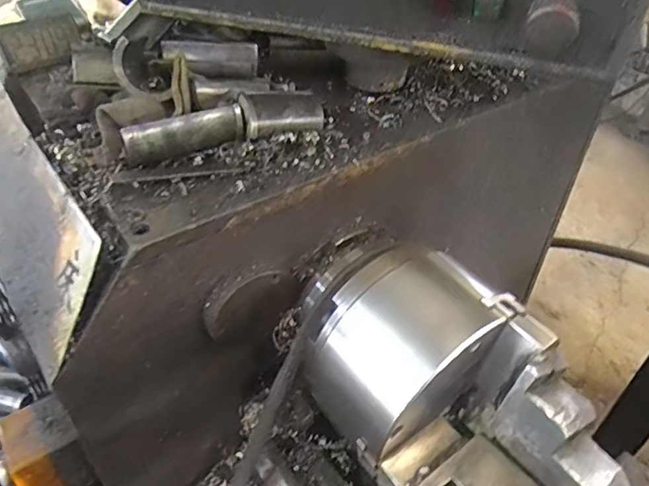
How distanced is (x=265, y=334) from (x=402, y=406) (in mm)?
183

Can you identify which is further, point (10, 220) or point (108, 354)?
point (10, 220)

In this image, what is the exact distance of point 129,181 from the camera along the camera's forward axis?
0.453 metres

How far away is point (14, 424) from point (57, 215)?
229 millimetres

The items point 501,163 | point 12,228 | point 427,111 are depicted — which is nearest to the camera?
point 12,228

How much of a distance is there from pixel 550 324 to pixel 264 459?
1.480 m

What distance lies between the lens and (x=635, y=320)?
72.06 inches

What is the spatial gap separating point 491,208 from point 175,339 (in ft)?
1.533

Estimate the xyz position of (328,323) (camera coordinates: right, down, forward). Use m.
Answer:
(0.003, 0.074, 0.479)

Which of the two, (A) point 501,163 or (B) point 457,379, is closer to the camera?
(B) point 457,379

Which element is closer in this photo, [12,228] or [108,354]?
[108,354]

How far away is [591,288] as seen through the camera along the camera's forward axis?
6.483 ft

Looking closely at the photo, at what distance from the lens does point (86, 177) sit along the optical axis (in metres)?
0.459

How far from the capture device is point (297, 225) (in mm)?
504

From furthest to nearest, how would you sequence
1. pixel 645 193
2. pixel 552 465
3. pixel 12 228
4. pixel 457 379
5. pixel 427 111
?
pixel 645 193, pixel 427 111, pixel 12 228, pixel 457 379, pixel 552 465

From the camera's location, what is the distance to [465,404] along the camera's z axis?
503 millimetres

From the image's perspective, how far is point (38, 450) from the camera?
0.504m

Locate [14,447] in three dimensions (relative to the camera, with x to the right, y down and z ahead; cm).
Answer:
(-29.9, 19.7, 50.6)

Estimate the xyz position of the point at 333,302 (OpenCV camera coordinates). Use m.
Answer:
(0.008, 0.055, 0.483)

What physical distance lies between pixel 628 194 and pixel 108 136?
2.558 meters

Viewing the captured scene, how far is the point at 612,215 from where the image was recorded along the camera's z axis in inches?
92.81

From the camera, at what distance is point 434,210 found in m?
0.657

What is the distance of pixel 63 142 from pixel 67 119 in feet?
0.104
